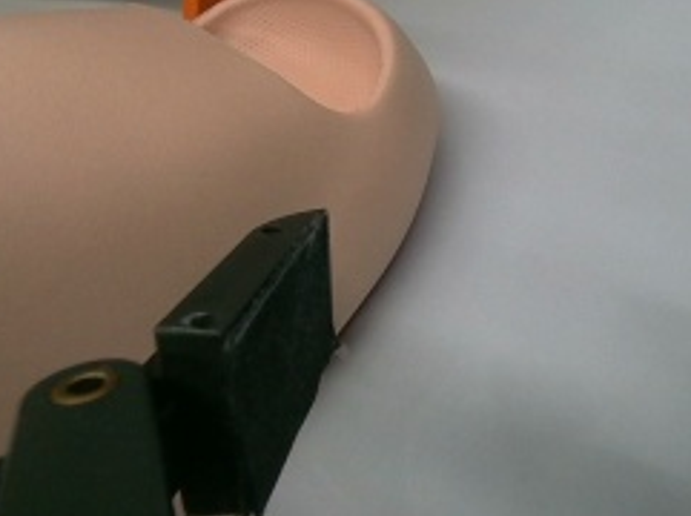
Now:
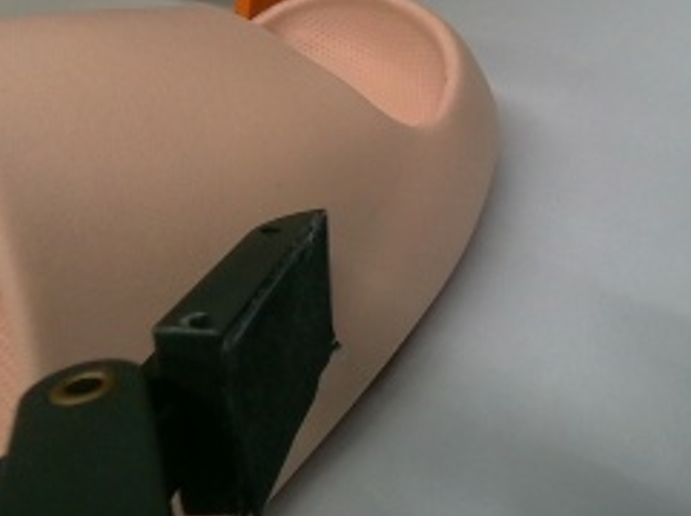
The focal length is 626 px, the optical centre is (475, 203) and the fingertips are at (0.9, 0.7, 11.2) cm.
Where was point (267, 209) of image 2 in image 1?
[192, 200]
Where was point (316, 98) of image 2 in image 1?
[247, 91]
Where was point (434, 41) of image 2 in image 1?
[372, 31]
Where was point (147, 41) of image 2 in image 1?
[67, 40]
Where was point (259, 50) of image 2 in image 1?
[190, 46]
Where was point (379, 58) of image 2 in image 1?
[321, 51]
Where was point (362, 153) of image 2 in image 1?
[293, 142]
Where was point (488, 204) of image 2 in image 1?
[430, 188]
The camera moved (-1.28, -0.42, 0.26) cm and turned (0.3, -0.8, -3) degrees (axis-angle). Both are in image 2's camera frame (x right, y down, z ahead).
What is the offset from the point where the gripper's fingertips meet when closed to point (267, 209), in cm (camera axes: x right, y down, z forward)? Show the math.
In image 1: (192, 200)
Lens distortion: small
Without the rotation = (192, 200) rotated by (-0.3, 0.8, 3) degrees = (203, 189)
Parallax in x = 203 - 267 = -64 px
Pixels from centre = 203 - 475 = -272 px
Depth = (focal length * move right - pixels from centre * move ahead) / parallax = (626 * (-1.28) - (-272) * 0.26) / (-64) = (-801.28 - (-70.72)) / (-64) = -730.56 / (-64) = 11.4 cm
Right of the camera = (x - centre x) * depth / focal length = (267 - 475) * 11.4 / 626 = -3.8 cm
Down from the camera = (y - centre y) * depth / focal length = (209 - 203) * 11.4 / 626 = 0.1 cm
Offset = (right, down, depth) - fingertips = (-3.8, 0.1, 11.4) - (0.9, 0.7, 11.2) = (-4.7, -0.6, 0.2) cm
Is that point where the fingertips would close? maybe
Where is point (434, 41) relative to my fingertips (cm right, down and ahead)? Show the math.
In image 1: (372, 31)
Lens distortion: small
Without the rotation = (372, 31) rotated by (-0.3, 0.8, 3) degrees = (390, 30)
Parallax in x = 390 - 434 = -44 px
Pixels from centre = 390 - 475 = -85 px
Depth = (focal length * move right - pixels from centre * move ahead) / parallax = (626 * (-1.28) - (-85) * 0.26) / (-44) = (-801.28 - (-22.1)) / (-44) = -779.18 / (-44) = 17.7 cm
Right of the camera = (x - centre x) * depth / focal length = (434 - 475) * 17.7 / 626 = -1.2 cm
Down from the camera = (y - centre y) * depth / focal length = (41 - 203) * 17.7 / 626 = -4.6 cm
Offset = (right, down, depth) - fingertips = (-1.2, -4.6, 17.7) - (0.9, 0.7, 11.2) = (-2.1, -5.3, 6.5) cm
Is that point where the fingertips would close? no
